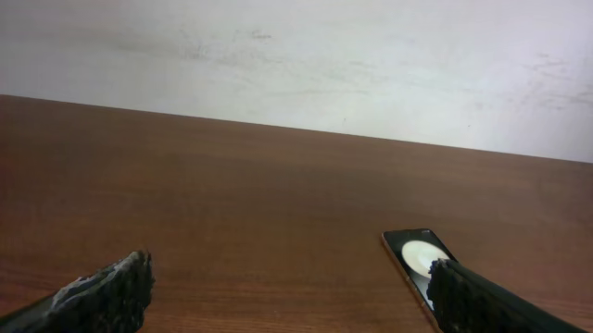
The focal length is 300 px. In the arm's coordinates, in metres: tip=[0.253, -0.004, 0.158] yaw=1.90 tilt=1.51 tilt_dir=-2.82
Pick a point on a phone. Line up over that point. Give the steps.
Phone: pixel (414, 245)
Going straight down, the gripper lands: below the picture
Error right in the picture ≈ 0.161 m
Error up in the picture ≈ 0.198 m
Picture right, in the arm's axes = (cos(yaw), sin(yaw)) = (cos(1.90), sin(1.90)) = (-0.323, 0.946)
Picture up, in the arm's axes = (-sin(yaw), cos(yaw)) = (-0.946, -0.323)
Move = error right × picture right + error up × picture up = 0.161 × (-0.323, 0.946) + 0.198 × (-0.946, -0.323) = (-0.239, 0.088) m
Goal = tip + move = (0.253, -0.004) + (-0.239, 0.088) = (0.014, 0.084) m
Length of the move = √((-0.239)² + 0.088²) = 0.255 m
Lined up before the move (within 0.02 m)? 0.255 ≥ 0.02, so no
